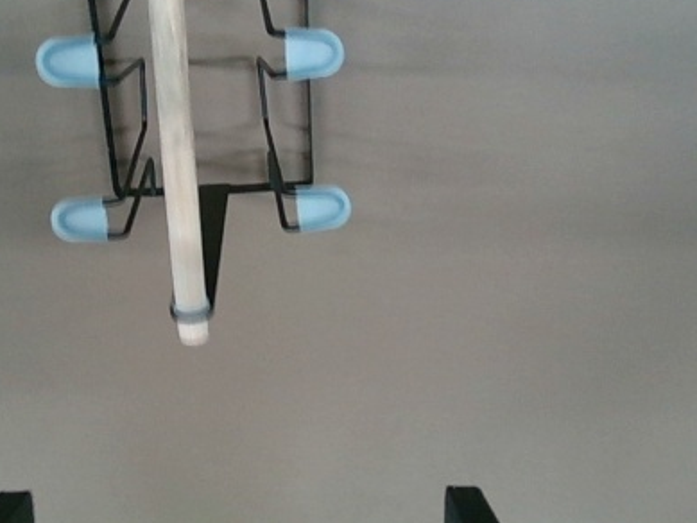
does the camera sit more than 30 inches from the surface at (334, 154)
No.
I'm trying to figure out if the surface at (205, 448) or the surface at (389, 160) is closer to the camera. Which?
The surface at (389, 160).
Which object lies further away from the lens, the surface at (171, 398) or the surface at (683, 22)?
The surface at (171, 398).
